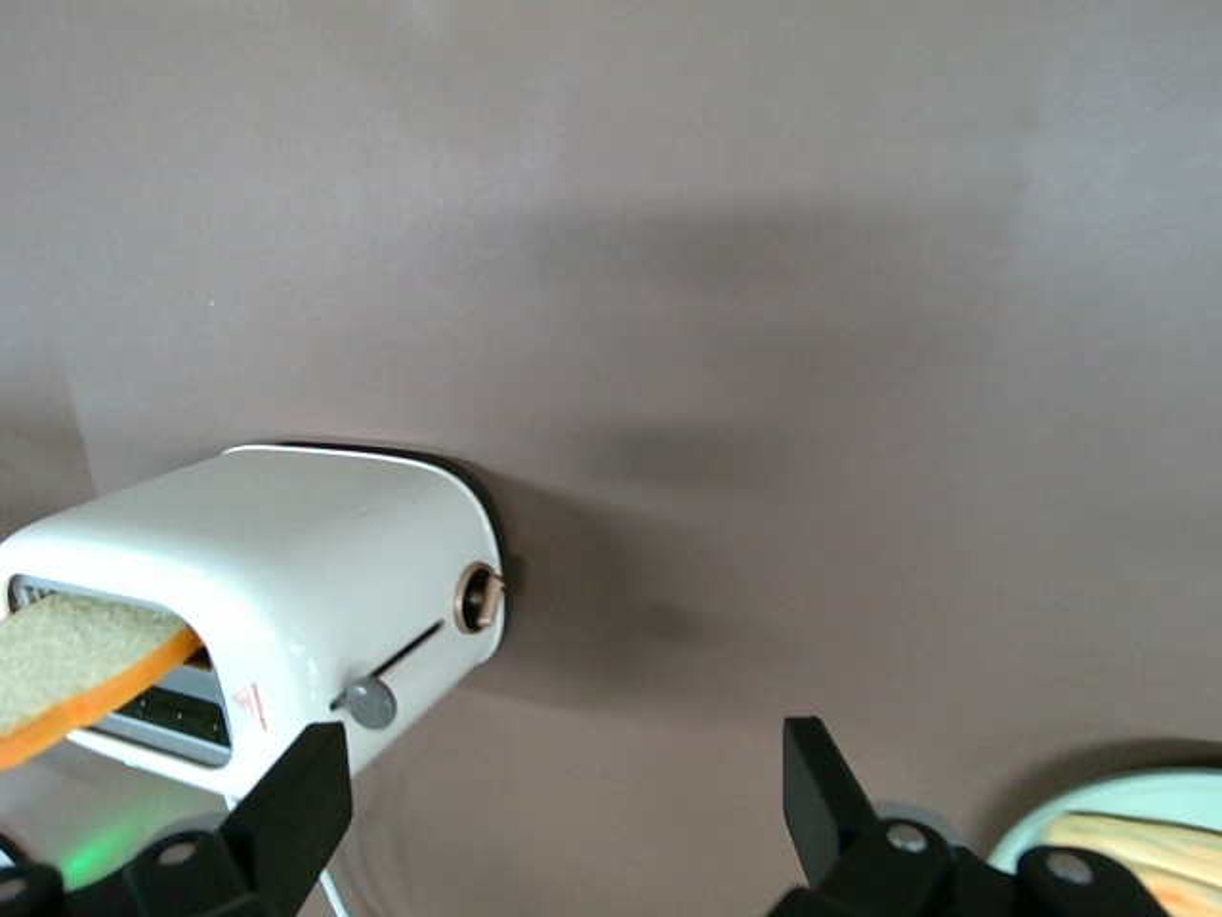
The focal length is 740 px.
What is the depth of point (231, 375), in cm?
49.1
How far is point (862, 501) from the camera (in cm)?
35.0
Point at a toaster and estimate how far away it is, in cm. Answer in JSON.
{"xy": [325, 554], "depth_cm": 33.4}
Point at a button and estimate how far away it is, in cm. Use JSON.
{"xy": [369, 702], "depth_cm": 31.1}
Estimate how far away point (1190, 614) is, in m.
0.309
